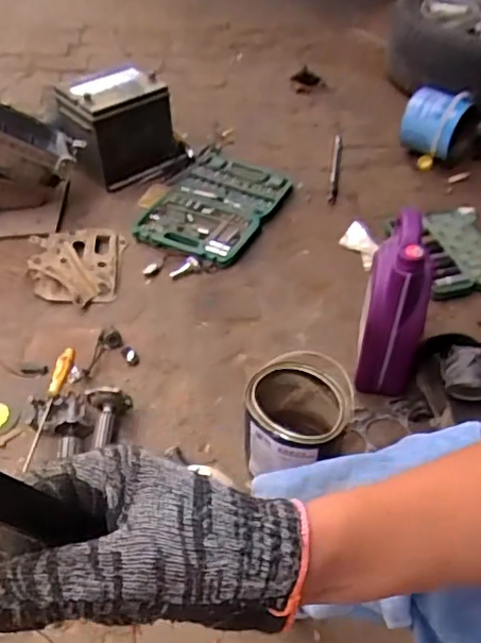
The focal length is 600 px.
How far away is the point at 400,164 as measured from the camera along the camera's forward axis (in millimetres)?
1633

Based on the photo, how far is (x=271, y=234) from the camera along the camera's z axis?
1.392m

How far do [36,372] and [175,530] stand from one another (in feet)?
3.098

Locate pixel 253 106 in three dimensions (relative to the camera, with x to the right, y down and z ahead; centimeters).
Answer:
(4.3, -58.1, 178.4)

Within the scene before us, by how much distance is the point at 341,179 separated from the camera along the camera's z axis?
61.68 inches

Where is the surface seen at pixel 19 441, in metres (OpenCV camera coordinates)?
(-0.357, 0.198, 0.996)

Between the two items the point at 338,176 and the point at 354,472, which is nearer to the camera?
the point at 354,472

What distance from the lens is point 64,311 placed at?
1.190m

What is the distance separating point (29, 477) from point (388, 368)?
0.606 m

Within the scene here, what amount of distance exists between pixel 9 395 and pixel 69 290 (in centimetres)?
25.7

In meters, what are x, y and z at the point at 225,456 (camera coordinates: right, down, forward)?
(-0.024, 0.225, 0.986)

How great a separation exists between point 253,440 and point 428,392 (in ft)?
1.047

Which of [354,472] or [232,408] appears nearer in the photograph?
[354,472]

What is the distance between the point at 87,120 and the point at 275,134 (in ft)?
1.641

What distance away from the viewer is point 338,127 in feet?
5.805

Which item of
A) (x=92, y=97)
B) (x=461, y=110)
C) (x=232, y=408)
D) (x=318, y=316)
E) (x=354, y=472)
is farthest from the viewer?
(x=461, y=110)

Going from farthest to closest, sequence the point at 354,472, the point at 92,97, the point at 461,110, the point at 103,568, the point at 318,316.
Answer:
the point at 461,110
the point at 92,97
the point at 318,316
the point at 354,472
the point at 103,568

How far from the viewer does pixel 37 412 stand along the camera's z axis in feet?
3.214

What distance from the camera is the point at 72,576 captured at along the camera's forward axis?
0.207m

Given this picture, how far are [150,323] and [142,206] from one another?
404mm

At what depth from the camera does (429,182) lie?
1595mm

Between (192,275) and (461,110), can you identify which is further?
(461,110)

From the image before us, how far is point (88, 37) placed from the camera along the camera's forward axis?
2034 millimetres
